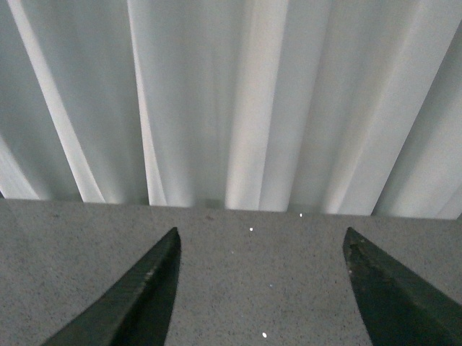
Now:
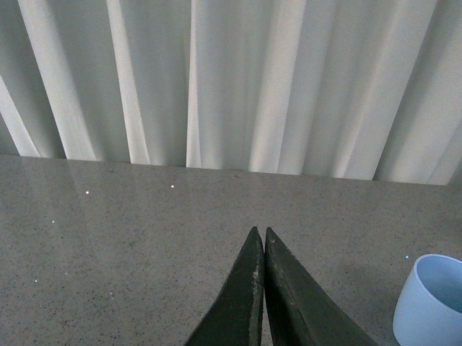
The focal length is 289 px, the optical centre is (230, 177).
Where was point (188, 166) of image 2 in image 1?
[152, 205]
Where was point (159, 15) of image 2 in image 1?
[90, 25]
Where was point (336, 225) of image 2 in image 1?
[329, 292]
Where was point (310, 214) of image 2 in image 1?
[298, 274]
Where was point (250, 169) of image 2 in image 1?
[226, 208]
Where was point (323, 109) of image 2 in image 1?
[313, 139]
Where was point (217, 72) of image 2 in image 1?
[175, 98]
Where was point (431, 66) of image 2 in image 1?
[450, 87]
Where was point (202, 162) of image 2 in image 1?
[167, 200]
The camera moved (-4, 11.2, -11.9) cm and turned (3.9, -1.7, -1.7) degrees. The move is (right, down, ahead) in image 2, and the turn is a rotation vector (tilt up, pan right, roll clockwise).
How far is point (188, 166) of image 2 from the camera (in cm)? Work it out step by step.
Match in image 1: (152, 205)
Lens distortion: small
Corrected for the turn = (152, 205) rotated by (-3.9, 1.7, 1.7) degrees = (159, 223)
Shift in y = 223 - 166 = 57 px
Pixels from centre = 223 - 177 = 46 px
Depth = (focal length * move down - pixels from centre * move ahead) / shift = (289 * 11.2 - 46 * (-11.9)) / 57 = (3236.8 - (-547.4)) / 57 = 3784.2 / 57 = 66.4 cm
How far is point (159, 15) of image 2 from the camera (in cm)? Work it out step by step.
Match in image 1: (90, 25)
Lens distortion: small
Corrected for the turn = (90, 25) rotated by (-3.9, 1.7, 1.7) degrees = (109, 47)
Shift in x = 109 - 159 = -50 px
Pixels from centre = 109 - 230 = -121 px
Depth = (focal length * move right - pixels from centre * move ahead) / shift = (289 * (-4) - (-121) * (-11.9)) / (-50) = (-1156 - 1439.9) / (-50) = -2595.9 / (-50) = 51.9 cm
